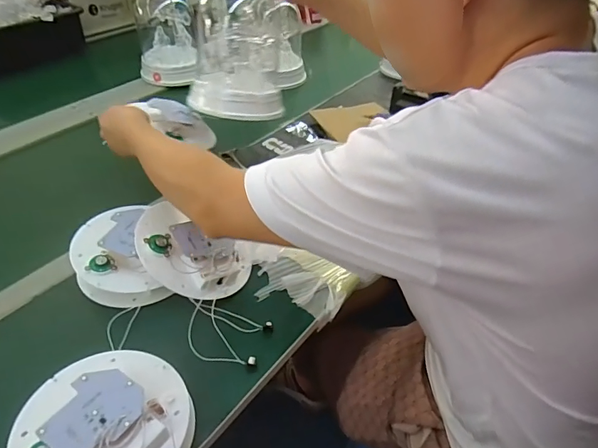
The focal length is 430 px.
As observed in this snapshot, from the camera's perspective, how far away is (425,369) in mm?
585

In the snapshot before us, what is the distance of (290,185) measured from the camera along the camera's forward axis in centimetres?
40.4

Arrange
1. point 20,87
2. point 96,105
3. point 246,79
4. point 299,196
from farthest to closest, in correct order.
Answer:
point 20,87
point 96,105
point 246,79
point 299,196

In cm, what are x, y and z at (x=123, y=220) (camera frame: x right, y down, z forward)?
(-22.1, -0.3, 55.6)

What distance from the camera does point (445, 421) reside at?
1.718ft

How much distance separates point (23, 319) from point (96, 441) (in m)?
0.255

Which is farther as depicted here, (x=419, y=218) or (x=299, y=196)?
(x=299, y=196)

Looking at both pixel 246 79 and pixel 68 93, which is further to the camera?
pixel 68 93

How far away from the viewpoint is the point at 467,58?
38.8 centimetres

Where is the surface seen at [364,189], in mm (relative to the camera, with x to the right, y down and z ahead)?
(56, -28, 363)

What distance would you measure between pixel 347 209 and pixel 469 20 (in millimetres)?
189

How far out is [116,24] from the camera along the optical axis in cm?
115.4

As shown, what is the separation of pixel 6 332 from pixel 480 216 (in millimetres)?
544

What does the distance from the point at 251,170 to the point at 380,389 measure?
1.294 feet

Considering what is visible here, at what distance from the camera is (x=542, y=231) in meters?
0.318

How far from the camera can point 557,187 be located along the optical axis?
30.7 centimetres

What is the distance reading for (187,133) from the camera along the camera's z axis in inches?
28.49

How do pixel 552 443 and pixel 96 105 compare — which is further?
pixel 96 105

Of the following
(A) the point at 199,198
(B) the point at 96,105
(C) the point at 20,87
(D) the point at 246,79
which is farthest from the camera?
(C) the point at 20,87

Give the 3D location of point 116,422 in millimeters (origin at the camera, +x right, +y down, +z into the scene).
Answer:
(-159, 173, 367)

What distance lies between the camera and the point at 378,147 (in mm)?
354

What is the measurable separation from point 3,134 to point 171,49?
0.376 m

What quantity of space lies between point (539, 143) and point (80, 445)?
1.430ft
